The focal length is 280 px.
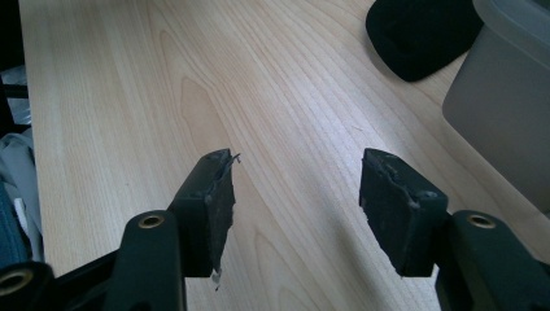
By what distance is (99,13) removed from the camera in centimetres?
26.2

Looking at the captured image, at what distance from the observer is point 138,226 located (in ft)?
0.219

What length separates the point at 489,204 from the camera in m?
0.137

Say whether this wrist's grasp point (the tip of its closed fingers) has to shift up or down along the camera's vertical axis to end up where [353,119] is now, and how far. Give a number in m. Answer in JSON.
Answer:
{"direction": "up", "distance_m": 0.030}

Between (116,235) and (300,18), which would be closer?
(116,235)

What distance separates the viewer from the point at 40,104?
0.756 ft

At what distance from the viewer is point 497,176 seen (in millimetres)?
141

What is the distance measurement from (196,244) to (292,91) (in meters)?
0.134

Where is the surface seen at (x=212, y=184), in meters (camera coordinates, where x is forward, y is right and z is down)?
(0.078, -0.017, 0.008)

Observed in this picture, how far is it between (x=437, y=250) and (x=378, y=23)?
158mm

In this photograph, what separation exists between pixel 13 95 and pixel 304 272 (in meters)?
1.385

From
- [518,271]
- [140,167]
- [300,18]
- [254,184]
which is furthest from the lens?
[300,18]

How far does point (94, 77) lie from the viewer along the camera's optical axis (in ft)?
0.754

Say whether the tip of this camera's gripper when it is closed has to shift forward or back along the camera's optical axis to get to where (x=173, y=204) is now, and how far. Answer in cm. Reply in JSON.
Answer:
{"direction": "back", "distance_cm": 4.1}

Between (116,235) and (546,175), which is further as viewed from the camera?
(116,235)

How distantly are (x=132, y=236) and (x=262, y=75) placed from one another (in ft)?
0.501

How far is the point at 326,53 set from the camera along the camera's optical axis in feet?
0.627

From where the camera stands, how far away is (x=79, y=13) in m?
0.269

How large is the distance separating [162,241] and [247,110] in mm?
134

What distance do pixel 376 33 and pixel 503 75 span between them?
89 mm

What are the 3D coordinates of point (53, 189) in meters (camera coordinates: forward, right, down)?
(0.194, -0.153, 0.023)

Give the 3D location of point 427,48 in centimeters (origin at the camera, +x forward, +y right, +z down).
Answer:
(16.3, 9.0, -6.3)

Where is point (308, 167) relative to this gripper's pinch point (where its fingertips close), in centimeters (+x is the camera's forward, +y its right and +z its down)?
(5.1, 1.1, -0.1)

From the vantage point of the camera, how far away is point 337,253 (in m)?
0.143

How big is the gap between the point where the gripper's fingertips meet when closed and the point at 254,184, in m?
0.058

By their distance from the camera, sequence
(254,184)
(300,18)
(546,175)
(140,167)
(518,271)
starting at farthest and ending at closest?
(300,18) > (140,167) > (254,184) > (546,175) > (518,271)

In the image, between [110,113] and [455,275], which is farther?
[110,113]
